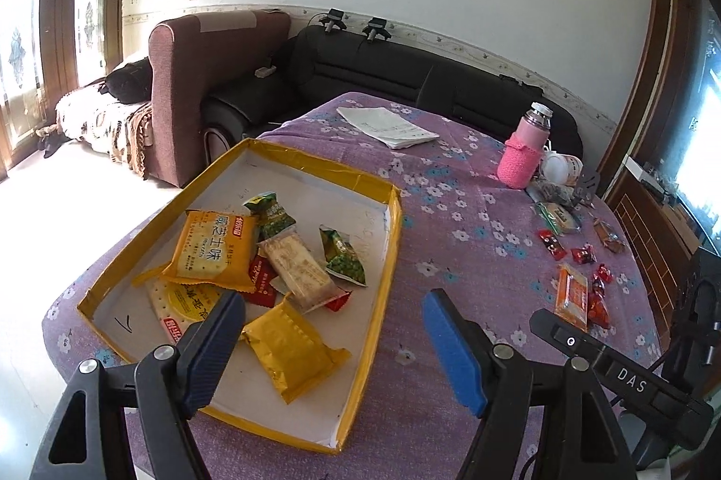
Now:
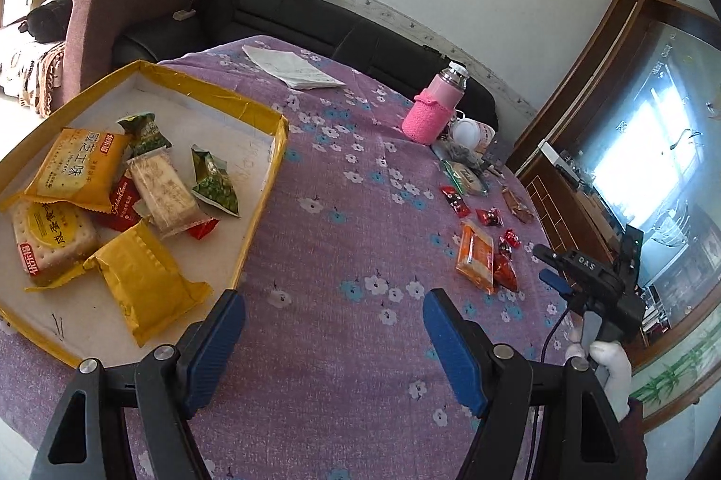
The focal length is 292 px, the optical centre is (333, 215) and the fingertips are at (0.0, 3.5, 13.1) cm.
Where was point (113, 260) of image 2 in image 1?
[263, 335]
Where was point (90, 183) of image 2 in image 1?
[231, 266]
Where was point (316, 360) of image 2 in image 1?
[435, 407]
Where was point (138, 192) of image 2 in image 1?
[276, 271]
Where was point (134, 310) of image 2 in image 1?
[284, 375]
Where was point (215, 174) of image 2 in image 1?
[345, 252]
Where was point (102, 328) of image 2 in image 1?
[250, 389]
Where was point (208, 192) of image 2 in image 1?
[340, 268]
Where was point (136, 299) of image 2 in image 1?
[286, 366]
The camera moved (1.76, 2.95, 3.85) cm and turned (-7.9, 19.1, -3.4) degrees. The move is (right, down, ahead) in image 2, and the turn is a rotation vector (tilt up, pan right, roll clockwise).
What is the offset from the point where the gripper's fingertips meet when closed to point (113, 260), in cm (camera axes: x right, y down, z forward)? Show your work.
Match in image 1: (263, 335)
Lens distortion: large, but it has little effect on this depth
With the camera's turn undone = (263, 335) rotated by (7.9, -19.1, 3.4) degrees = (146, 296)
Disparity in y = 296 - 260 = 36 px
Pixels from centre = 296 - 215 = 81 px
Depth = (focal length · move down - pixels from centre · move ahead) / disparity = (292 · 2.95 - 81 · 3.85) / 36 = (861.4 - 311.85) / 36 = 549.55 / 36 = 15.3 cm
Right of the camera ≈ -14.8 cm
Down from the camera ≈ 2.9 cm
From the fingertips = (right, down, depth) - fingertips = (-14.8, 2.9, 15.3) - (0.0, 3.5, 13.1) = (-14.8, -0.6, 2.2) cm
If I closed now, would that point be between the fingertips? no
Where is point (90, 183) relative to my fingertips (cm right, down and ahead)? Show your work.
Match in image 1: (231, 266)
Lens distortion: too large to triangulate
Depth ≈ 15.8 cm
Right of the camera ≈ -17.9 cm
Down from the camera ≈ -2.4 cm
From the fingertips = (right, down, depth) - fingertips = (-17.9, -2.4, 15.8) - (0.0, 3.5, 13.1) = (-17.9, -5.9, 2.7) cm
If I closed now, would that point be between the fingertips? no
